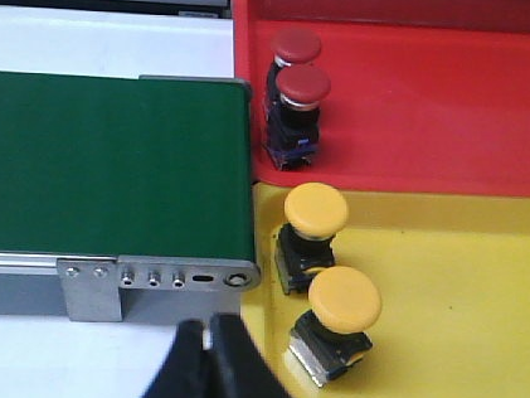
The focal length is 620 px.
Question: Looking at a transparency of this image from its reverse side, is the red tray at (477, 92) to the right or left?
Answer: Left.

Question: Sliding the red tray at (477, 92) straight sideways out of the frame, which way is the shorter trip, right or left?
Answer: Right.

